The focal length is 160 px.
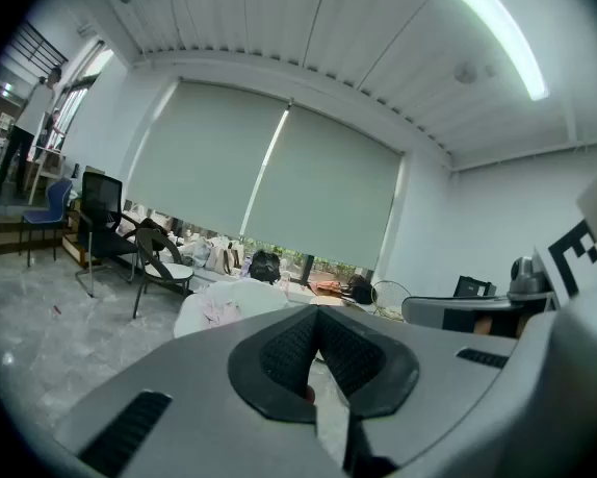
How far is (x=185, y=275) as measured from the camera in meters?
1.144

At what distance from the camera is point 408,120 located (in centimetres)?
150.3

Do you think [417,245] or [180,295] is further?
[417,245]

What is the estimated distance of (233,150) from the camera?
1577mm

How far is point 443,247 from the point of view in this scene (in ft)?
5.990

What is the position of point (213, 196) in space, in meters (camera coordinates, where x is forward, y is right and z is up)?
(1.596, -0.936, 0.457)

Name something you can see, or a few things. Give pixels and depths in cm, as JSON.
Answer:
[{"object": "chair", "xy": [238, 300], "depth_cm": 116.9}]

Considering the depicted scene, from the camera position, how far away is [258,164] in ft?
5.353

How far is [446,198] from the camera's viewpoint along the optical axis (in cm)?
180.3

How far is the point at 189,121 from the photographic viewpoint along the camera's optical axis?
1.456 m

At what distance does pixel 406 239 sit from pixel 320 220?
1.135 meters

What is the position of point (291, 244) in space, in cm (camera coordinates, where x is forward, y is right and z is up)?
(175.8, -7.6, -5.9)

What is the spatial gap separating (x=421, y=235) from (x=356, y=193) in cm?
110.1

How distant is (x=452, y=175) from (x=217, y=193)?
11.408ft

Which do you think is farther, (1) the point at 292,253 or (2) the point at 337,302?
(1) the point at 292,253

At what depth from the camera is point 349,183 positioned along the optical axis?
1.791 meters

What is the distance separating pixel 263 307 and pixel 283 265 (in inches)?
41.43
